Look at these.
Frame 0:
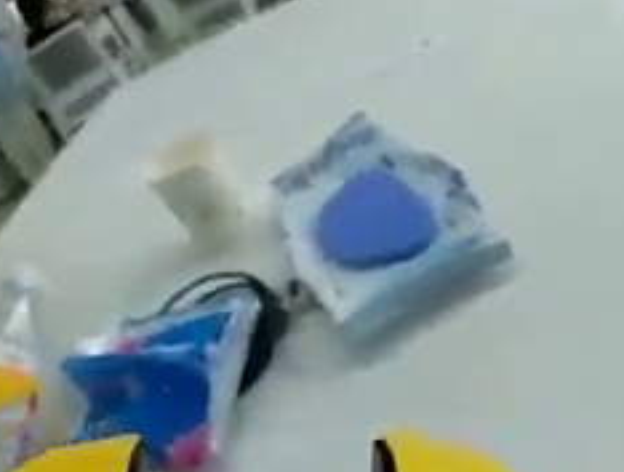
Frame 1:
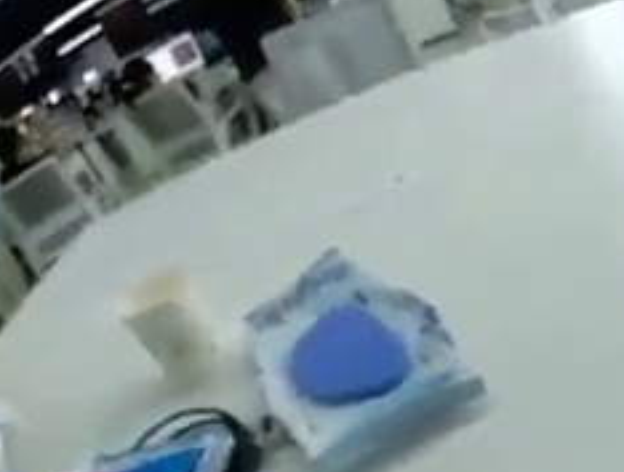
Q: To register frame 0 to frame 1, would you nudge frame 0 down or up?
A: Down.
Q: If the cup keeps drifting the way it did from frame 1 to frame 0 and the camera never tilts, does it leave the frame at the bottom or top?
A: Top.
